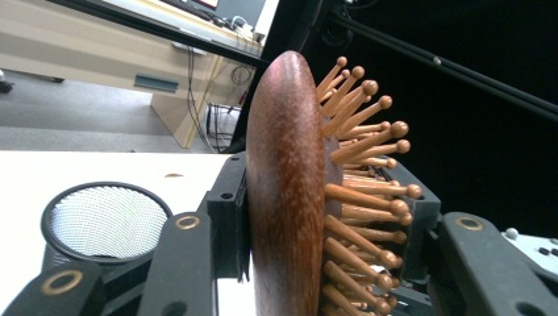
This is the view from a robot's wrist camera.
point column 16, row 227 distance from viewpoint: 11.0 inches
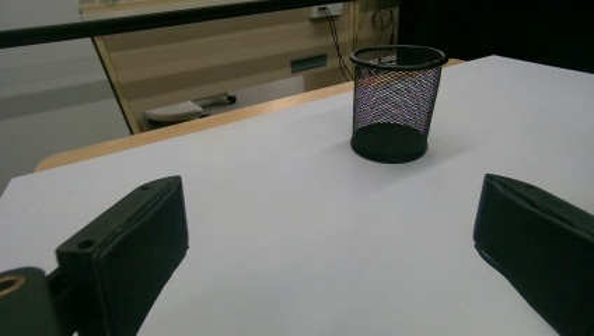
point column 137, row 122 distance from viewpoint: 53.3 inches
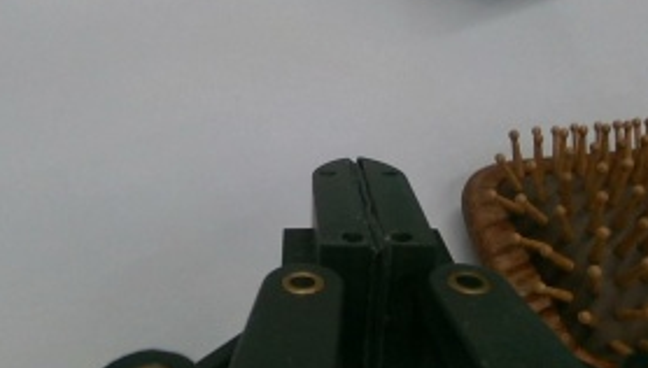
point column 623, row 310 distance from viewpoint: 5.4 inches
